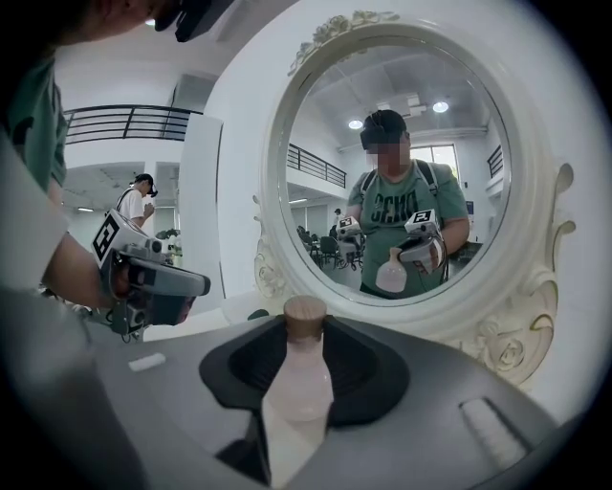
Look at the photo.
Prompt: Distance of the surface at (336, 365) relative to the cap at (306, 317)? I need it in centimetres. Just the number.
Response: 3.9

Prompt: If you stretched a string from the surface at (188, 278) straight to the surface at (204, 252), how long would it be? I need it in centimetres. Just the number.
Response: 80.1

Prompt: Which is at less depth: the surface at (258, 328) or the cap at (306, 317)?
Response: surface at (258, 328)

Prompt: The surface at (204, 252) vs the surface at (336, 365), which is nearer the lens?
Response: surface at (336, 365)

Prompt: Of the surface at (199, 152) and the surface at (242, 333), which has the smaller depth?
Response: surface at (242, 333)

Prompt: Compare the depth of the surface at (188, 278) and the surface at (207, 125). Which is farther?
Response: surface at (207, 125)

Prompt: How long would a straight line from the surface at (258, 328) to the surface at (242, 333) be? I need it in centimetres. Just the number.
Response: 1.2

